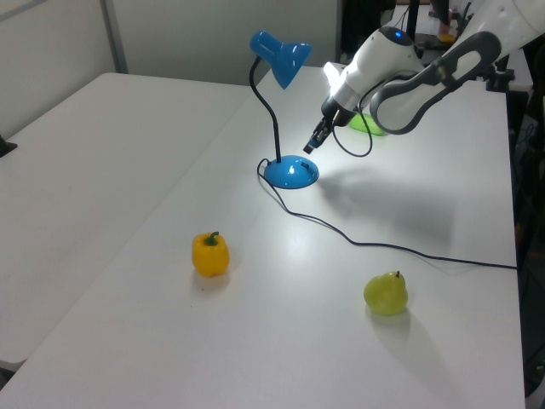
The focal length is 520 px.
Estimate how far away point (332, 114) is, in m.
1.146
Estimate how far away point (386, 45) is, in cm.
100.7
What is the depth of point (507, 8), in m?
0.873
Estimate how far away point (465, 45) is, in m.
0.897
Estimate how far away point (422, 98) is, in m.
0.959
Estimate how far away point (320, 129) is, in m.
1.177
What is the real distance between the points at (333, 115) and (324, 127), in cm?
3.9
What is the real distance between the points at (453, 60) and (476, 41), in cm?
4.7
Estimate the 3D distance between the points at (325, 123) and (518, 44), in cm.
41.5
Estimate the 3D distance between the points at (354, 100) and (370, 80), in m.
0.058
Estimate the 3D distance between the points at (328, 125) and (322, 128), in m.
0.015
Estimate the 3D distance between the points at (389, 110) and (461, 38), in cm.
17.3
